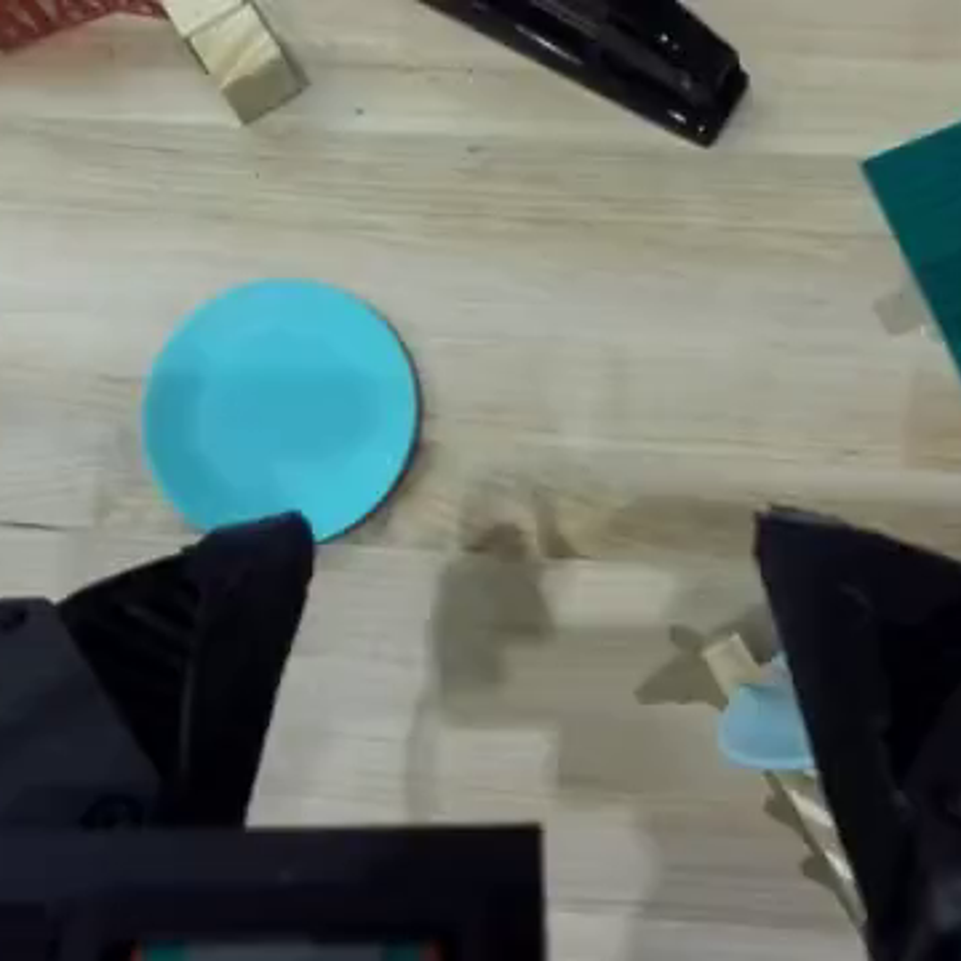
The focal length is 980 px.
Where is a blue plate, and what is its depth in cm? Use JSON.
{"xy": [281, 404], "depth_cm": 41.0}
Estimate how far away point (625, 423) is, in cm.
40.8
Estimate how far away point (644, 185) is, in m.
0.424
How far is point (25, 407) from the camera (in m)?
0.417
